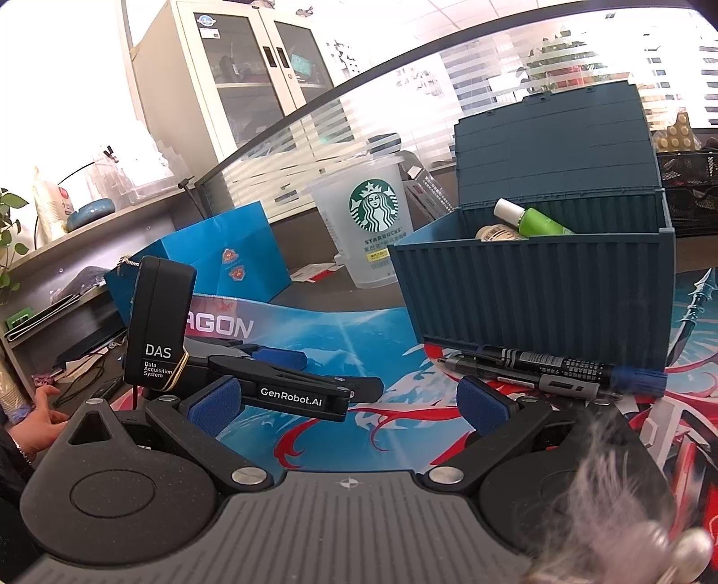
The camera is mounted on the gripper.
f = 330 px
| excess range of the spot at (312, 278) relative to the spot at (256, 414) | 40.0 centimeters |
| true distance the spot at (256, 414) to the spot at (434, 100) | 53.3 centimeters |
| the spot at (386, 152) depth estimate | 58.0 centimeters |
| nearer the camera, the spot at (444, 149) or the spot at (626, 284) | the spot at (626, 284) |
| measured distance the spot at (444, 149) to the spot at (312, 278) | 35.9 centimeters |
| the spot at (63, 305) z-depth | 65.3 centimeters |
